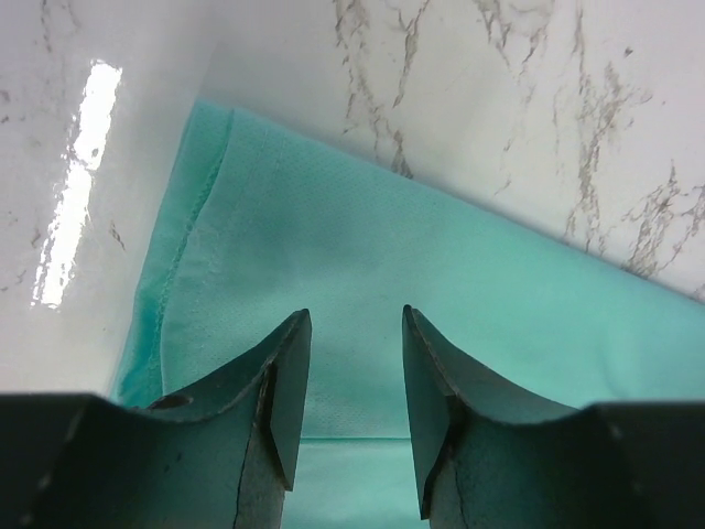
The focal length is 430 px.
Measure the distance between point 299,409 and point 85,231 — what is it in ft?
0.279

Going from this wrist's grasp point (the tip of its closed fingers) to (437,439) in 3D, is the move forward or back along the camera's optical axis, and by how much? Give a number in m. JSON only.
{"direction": "back", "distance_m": 0.064}

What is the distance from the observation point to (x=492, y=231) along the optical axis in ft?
0.611

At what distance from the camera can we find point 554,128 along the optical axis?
6.94 inches

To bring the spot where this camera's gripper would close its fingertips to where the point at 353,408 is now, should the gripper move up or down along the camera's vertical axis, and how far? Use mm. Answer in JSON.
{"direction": "down", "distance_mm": 46}

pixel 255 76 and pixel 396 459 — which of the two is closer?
pixel 255 76

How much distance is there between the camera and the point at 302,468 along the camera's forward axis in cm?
21.1

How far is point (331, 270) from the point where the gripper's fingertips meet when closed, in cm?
2.6

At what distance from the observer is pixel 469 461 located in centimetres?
6.2

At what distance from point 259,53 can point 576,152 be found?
13.8 cm

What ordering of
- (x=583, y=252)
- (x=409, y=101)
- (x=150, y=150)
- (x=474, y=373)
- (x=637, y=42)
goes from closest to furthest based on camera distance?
1. (x=474, y=373)
2. (x=150, y=150)
3. (x=409, y=101)
4. (x=637, y=42)
5. (x=583, y=252)

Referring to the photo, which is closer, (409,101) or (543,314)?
(409,101)

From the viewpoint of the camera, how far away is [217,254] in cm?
14.7

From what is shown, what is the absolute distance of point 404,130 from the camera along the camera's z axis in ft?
0.504

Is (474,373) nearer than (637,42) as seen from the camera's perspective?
Yes

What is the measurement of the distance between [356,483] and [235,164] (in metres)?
0.180

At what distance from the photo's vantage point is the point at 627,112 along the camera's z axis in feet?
0.611

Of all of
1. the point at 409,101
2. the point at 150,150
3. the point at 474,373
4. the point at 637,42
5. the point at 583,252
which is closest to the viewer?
the point at 474,373

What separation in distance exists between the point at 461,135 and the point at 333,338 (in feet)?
0.313

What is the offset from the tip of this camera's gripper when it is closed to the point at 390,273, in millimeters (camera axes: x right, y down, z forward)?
(15, -16, 27)

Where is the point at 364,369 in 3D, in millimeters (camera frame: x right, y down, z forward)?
(2, 46, 192)

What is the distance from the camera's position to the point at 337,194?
152 millimetres

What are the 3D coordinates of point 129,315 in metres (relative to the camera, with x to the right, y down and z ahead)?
(-0.079, 0.017, 0.148)

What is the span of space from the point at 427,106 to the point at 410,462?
0.598ft

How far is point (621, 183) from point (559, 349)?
0.093 meters

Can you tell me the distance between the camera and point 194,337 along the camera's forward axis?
6.14 inches

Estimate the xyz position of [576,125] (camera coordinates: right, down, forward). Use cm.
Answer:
(9.1, -5.9, 17.9)
